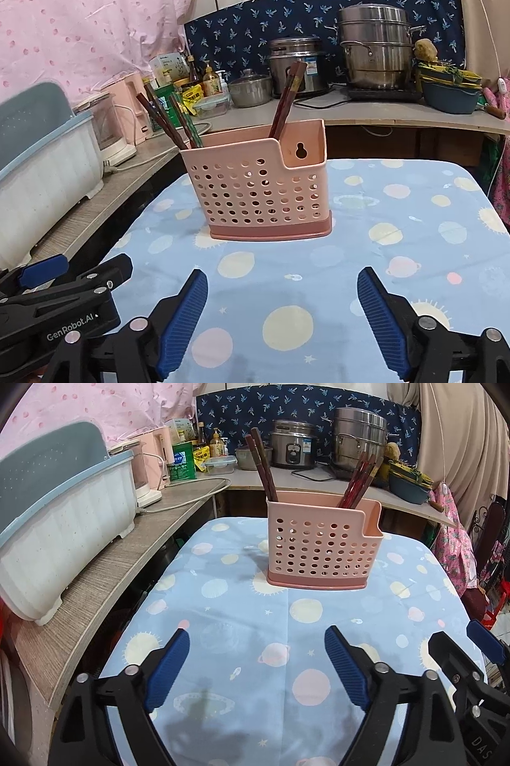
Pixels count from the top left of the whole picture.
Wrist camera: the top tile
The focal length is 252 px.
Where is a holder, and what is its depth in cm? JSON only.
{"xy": [260, 192], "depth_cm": 31.3}
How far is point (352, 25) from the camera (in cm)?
67.1
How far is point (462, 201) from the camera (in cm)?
34.2
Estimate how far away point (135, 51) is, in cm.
80.7
